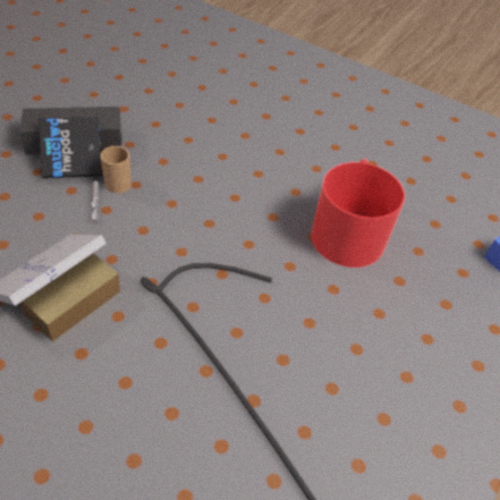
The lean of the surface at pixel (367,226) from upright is 0 degrees.
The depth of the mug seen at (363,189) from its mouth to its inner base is 74 millimetres.
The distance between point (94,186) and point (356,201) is 318 millimetres.
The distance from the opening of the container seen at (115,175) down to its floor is 39 millimetres.
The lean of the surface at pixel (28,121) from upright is 90 degrees.
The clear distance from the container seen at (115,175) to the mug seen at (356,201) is 229 millimetres.
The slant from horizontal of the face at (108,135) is 88 degrees.
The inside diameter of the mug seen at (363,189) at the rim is 86 millimetres.
